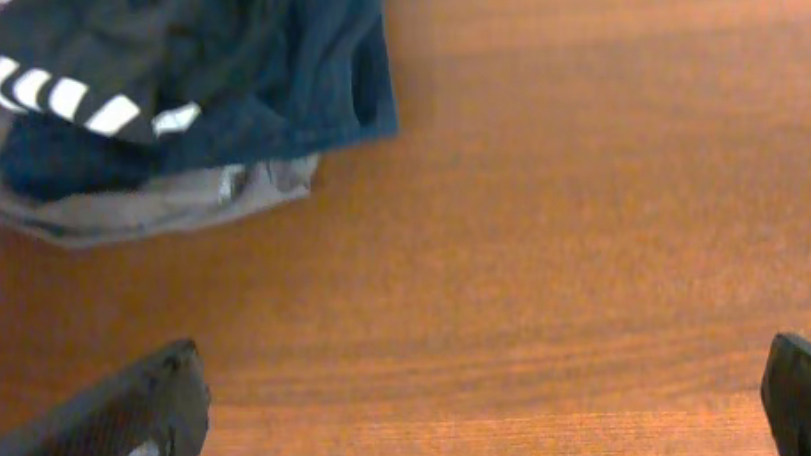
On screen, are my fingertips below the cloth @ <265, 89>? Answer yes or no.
Yes
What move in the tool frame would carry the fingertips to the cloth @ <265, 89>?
Left 14.2 centimeters, down 4.5 centimeters, forward 27.6 centimeters
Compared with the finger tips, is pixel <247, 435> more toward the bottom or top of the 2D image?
Bottom
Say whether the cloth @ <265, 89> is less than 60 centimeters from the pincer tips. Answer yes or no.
Yes
